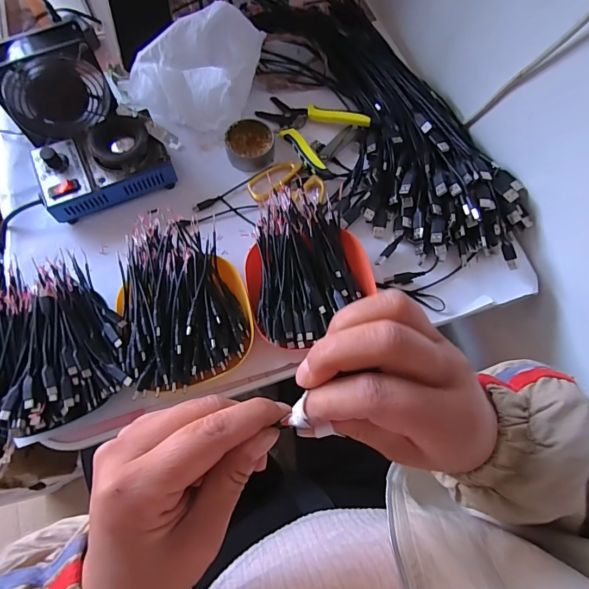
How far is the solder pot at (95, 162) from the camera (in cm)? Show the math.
Edges: (40, 191), (165, 146)
Physical size ≈ 16.1 cm
Size in the image = √((165 − 40)² + (191 − 146)²) = 133 px
Focal length ≈ 390 px
Distance from the camera = focal length × physical size / size in the image = 390 × 16.1 / 133 = 47.2 cm
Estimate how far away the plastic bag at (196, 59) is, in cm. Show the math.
Edges: (224, 1), (188, 128)
Physical size ≈ 17.1 cm
Size in the image = √((224 − 188)² + (128 − 1)²) = 132 px
Distance from the camera = focal length × physical size / size in the image = 390 × 17.1 / 132 = 50.5 cm
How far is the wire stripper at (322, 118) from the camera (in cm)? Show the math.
Edges: (256, 113), (372, 123)
Physical size ≈ 15.5 cm
Size in the image = √((372 − 256)² + (123 − 113)²) = 116 px
Distance from the camera = focal length × physical size / size in the image = 390 × 15.5 / 116 = 52.1 cm
